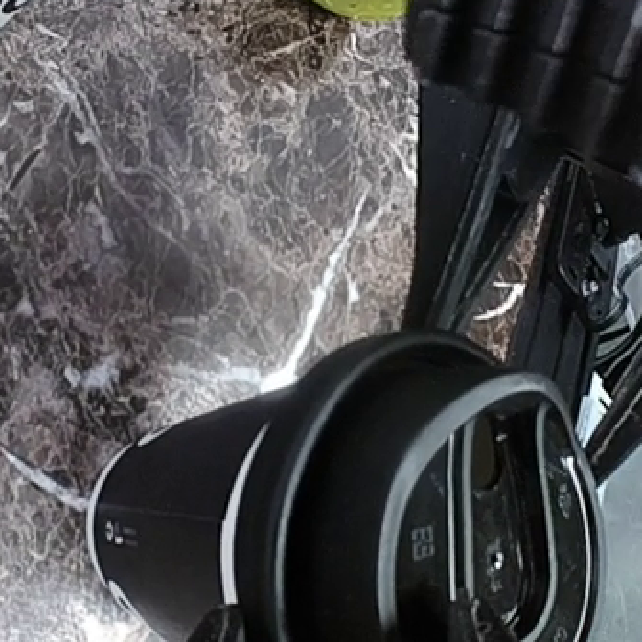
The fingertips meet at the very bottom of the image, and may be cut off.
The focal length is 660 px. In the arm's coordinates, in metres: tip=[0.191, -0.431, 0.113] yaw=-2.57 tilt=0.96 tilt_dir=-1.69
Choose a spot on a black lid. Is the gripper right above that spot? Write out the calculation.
Black lid: at (349, 514)
Where the gripper would land: (349, 632)
Gap right in the picture ~ -0.006 m
Gap up in the picture ~ 0.020 m
Picture right, in the arm's axes = (cos(yaw), sin(yaw)) = (cos(-2.57), sin(-2.57)) = (-0.841, -0.541)
Picture up, in the arm's axes = (-sin(yaw), cos(yaw)) = (0.541, -0.841)
Move = gap right * picture right + gap up * picture up = -0.006 * (-0.841, -0.541) + 0.020 * (0.541, -0.841) = (0.016, -0.014) m
New position = tip + move = (0.191, -0.431) + (0.016, -0.014) = (0.207, -0.445) m
Length of the move = sqrt(0.016**2 + (-0.014)**2) = 0.021 m
Lined up (within 0.02 m)? 0.021 >= 0.02, so no
